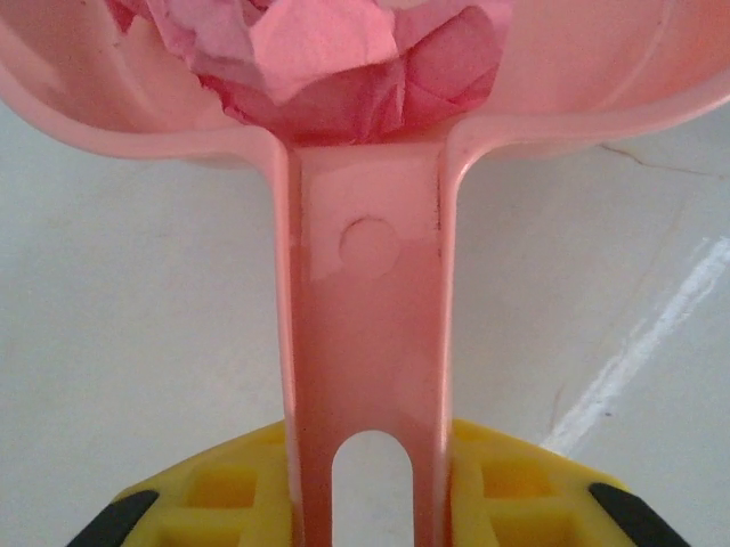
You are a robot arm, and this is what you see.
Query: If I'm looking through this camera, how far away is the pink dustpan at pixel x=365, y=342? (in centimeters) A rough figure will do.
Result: 7 cm
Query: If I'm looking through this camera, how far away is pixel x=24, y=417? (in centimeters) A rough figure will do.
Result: 18 cm
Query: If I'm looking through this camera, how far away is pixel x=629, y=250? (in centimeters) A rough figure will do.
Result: 14 cm
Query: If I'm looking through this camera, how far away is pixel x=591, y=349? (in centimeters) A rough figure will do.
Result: 14 cm
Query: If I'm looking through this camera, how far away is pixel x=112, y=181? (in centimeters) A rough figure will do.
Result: 17 cm
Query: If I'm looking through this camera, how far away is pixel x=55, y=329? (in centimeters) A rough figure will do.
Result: 18 cm
